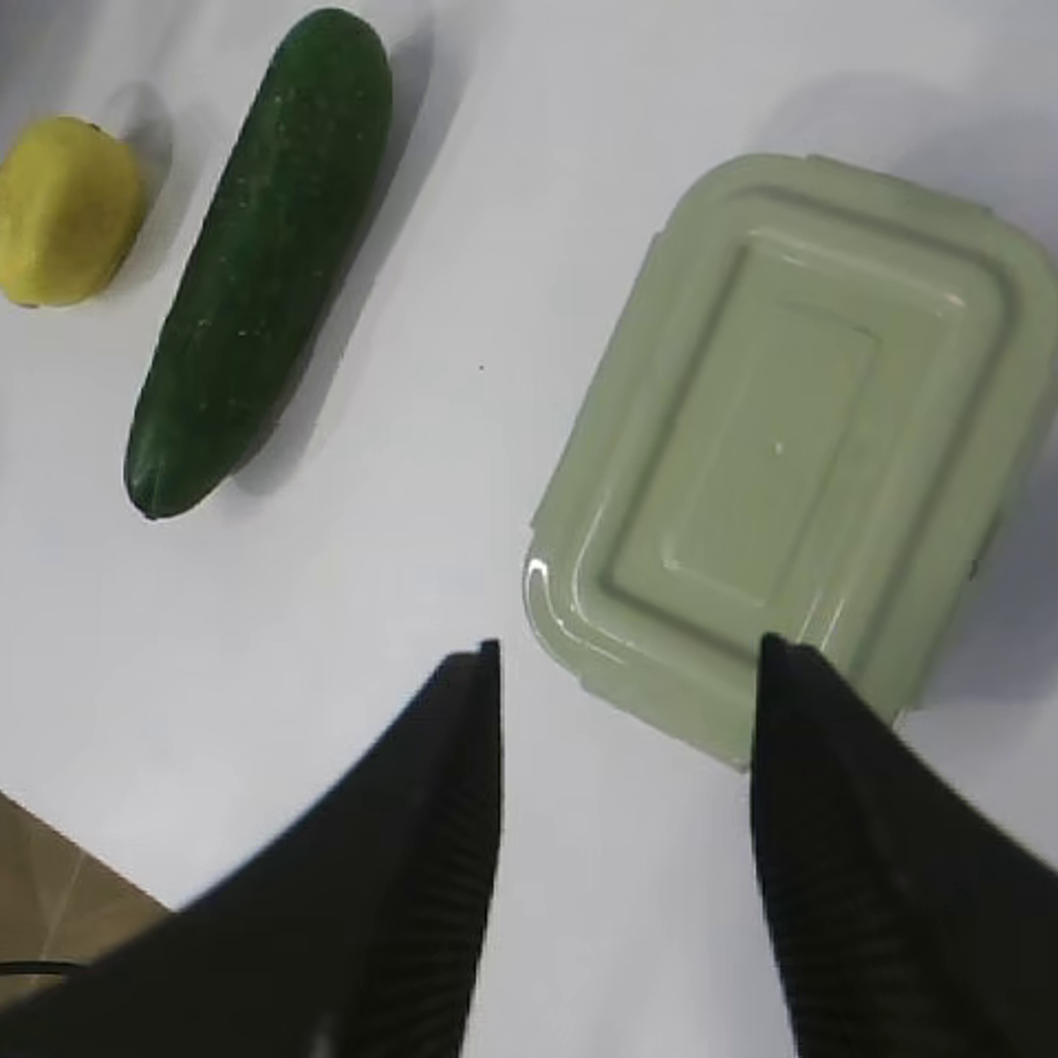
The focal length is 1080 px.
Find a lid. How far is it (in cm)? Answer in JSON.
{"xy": [825, 395], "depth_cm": 25.2}
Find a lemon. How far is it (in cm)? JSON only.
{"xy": [60, 210], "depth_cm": 36.7}
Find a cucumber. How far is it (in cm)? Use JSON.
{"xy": [276, 241], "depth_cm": 34.2}
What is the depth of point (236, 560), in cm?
37.5
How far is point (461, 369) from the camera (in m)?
0.35
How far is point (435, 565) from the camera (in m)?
0.35
